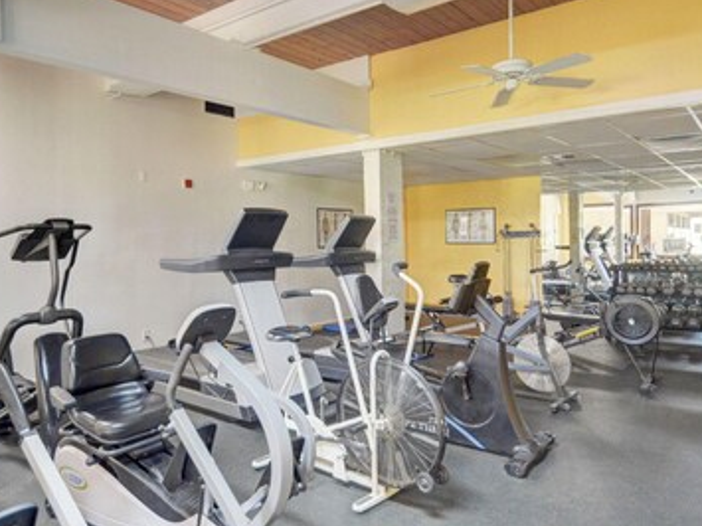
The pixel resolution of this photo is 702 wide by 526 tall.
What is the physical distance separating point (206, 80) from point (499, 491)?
3.69 metres

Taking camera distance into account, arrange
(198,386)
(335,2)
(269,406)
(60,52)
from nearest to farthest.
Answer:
1. (269,406)
2. (60,52)
3. (335,2)
4. (198,386)

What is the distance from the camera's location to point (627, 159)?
7.81 m

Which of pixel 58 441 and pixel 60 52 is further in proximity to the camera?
pixel 60 52

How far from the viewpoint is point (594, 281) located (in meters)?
8.60

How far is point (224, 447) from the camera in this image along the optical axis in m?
4.07

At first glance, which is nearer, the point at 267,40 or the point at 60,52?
the point at 60,52

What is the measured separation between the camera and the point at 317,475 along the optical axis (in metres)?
3.58

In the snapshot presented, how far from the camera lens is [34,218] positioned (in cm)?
552

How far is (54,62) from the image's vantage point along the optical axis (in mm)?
3559

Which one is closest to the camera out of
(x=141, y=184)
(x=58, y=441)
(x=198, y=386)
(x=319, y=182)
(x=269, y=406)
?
(x=269, y=406)

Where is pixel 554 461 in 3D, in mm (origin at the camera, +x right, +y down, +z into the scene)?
(1300, 1266, 3797)

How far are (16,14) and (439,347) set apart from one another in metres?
5.94

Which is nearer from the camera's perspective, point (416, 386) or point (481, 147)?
point (416, 386)

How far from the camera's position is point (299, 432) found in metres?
2.80

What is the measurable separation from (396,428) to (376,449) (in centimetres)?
17

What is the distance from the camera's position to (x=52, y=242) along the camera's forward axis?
3287 millimetres

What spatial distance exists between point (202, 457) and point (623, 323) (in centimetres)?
475

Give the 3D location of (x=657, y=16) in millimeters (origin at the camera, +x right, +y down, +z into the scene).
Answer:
(2535, -2060, 4669)

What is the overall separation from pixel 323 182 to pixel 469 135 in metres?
3.85

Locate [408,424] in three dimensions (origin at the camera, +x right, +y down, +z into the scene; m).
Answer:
(0.32, 0.92, 3.33)

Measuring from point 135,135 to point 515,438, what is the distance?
5.28 meters

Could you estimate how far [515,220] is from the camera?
10188 mm
